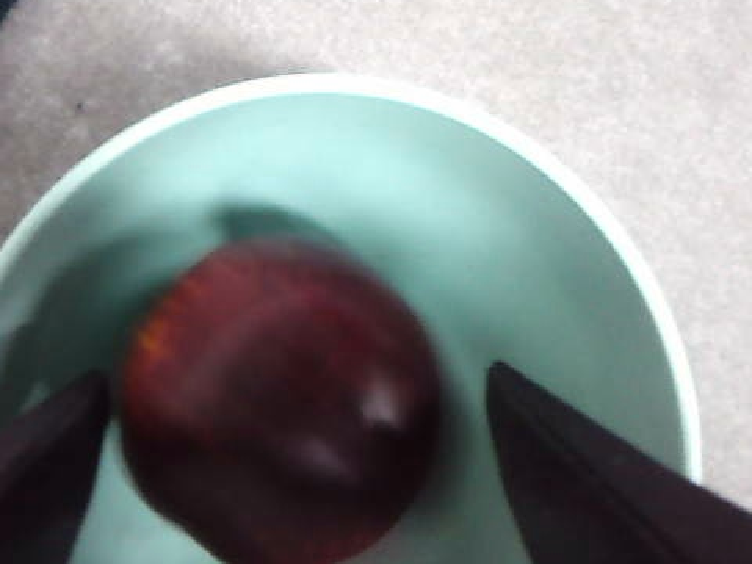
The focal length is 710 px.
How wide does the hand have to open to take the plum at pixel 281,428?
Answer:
2.1 inches
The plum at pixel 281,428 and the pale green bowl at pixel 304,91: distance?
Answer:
2.2 inches
